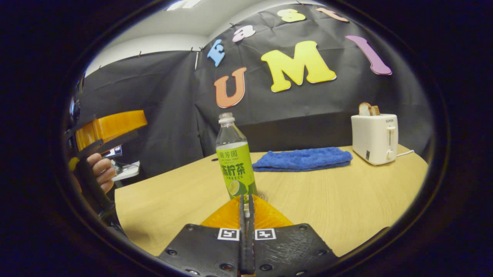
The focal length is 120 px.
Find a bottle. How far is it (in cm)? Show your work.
Pixel: (232, 143)
Opposite edges: (219, 162), (249, 155)
Size in pixels = sqrt((249 - 219)**2 + (162 - 155)**2) = 31 px
Actual size ~ 5.0 cm
Distance from the camera = focal length * actual size / size in pixels = 120 * 5.0 / 31 = 19.4 cm
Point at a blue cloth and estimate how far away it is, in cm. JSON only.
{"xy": [307, 160], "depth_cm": 37.6}
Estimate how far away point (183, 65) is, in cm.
100.4
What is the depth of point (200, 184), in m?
0.38
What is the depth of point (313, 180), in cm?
27.7
